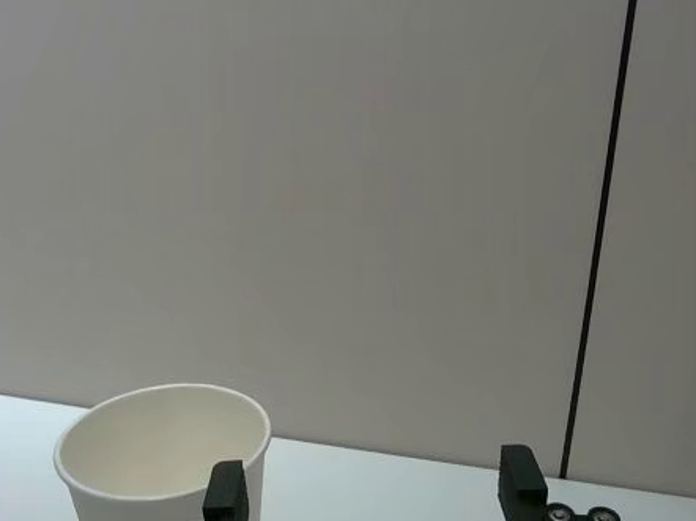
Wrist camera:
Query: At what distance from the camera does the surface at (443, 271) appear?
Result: 0.387 metres
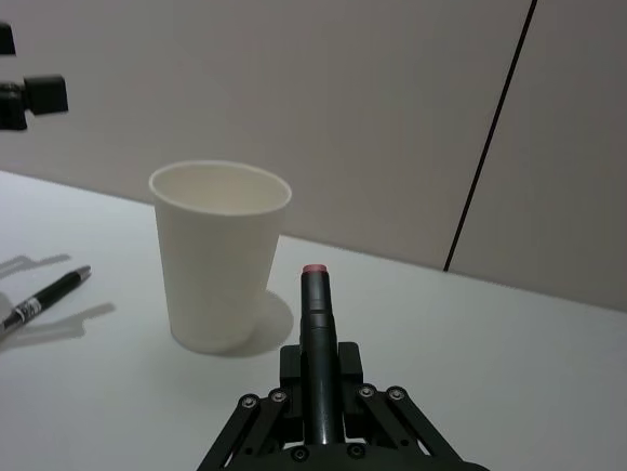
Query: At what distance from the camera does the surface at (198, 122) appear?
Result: 0.432 metres
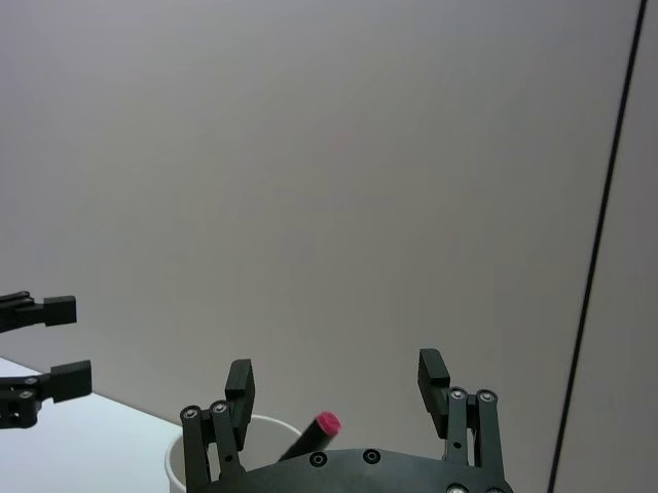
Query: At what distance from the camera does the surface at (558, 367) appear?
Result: 0.312 metres
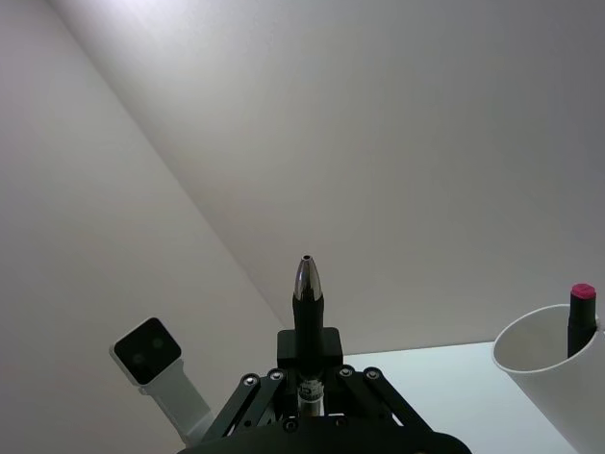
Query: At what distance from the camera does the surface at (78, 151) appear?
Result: 0.775 metres
